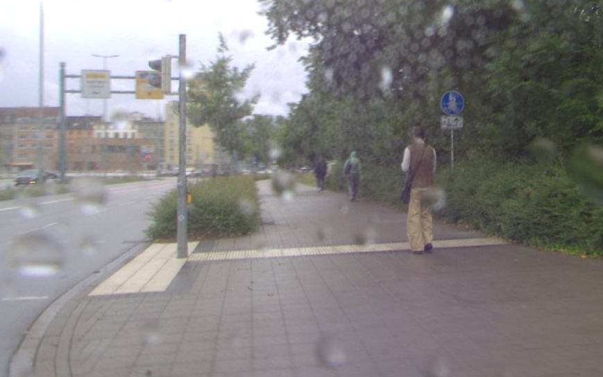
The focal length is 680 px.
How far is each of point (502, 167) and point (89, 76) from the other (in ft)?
114

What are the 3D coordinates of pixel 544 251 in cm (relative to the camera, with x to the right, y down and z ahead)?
(372, 93, 1022)

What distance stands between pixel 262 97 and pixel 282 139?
52.3 meters

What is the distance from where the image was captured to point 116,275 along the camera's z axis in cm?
960

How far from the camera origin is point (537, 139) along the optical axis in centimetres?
1346

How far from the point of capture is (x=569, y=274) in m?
8.25

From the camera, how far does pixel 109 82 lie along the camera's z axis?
144 feet

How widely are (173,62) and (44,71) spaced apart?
30133 millimetres

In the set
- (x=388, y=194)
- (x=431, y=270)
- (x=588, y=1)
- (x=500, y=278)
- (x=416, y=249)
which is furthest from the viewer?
(x=388, y=194)

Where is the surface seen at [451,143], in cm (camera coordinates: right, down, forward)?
(400, -116, 1785)

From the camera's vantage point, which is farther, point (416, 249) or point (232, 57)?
point (232, 57)

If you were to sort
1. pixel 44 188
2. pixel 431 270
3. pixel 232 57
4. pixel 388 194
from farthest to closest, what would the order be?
1. pixel 44 188
2. pixel 232 57
3. pixel 388 194
4. pixel 431 270

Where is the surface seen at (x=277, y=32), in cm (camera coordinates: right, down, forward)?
(-122, -773, 3496)

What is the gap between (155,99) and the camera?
44.4 metres

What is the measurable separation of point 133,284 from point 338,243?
4.75 metres

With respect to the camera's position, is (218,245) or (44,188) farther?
(44,188)

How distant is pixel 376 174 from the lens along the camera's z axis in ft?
83.7

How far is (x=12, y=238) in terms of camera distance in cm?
1451

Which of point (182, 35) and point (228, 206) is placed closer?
point (182, 35)

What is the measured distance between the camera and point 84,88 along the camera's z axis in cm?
4376

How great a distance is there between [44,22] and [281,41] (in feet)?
45.5

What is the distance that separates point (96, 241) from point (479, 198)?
7.67m

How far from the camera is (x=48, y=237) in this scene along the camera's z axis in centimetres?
1466
